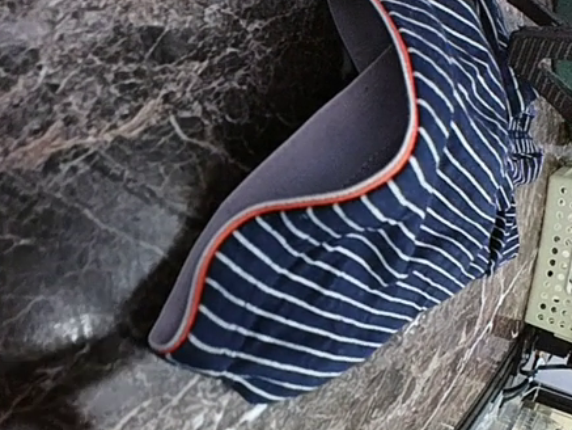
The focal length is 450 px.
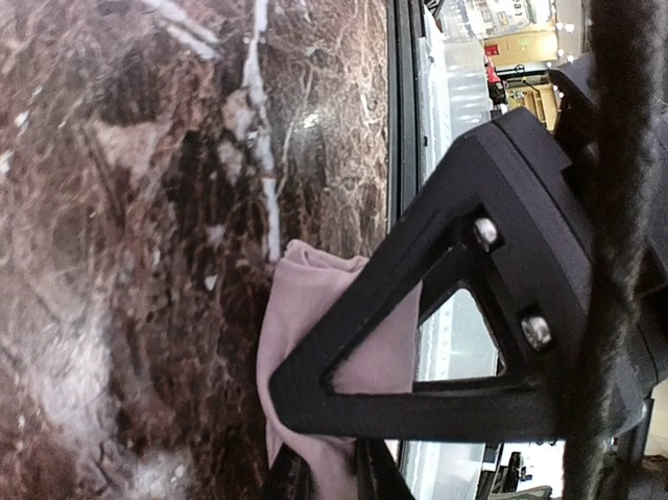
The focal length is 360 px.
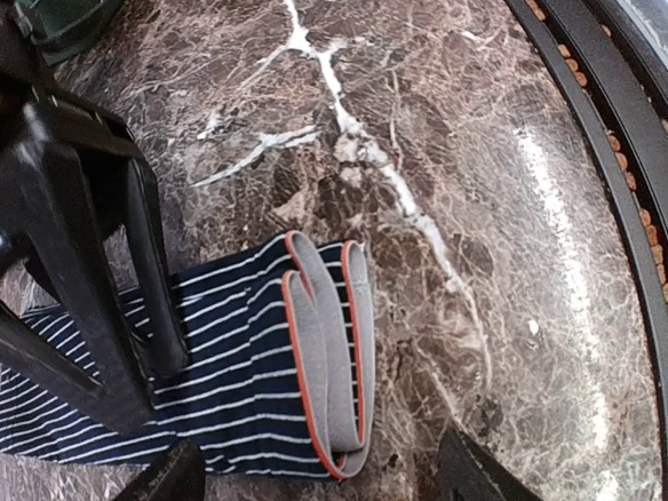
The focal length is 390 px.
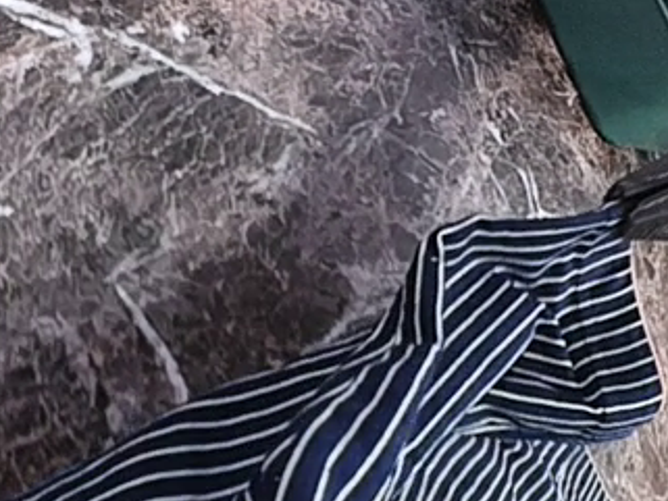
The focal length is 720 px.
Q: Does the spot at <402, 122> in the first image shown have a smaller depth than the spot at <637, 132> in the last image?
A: Yes
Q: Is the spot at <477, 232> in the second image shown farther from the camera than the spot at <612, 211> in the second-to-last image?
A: No
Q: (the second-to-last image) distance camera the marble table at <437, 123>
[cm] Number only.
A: 15.4
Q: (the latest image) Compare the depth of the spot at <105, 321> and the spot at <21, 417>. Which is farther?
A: spot at <105, 321>
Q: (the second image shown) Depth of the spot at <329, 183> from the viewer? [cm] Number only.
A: 12.7
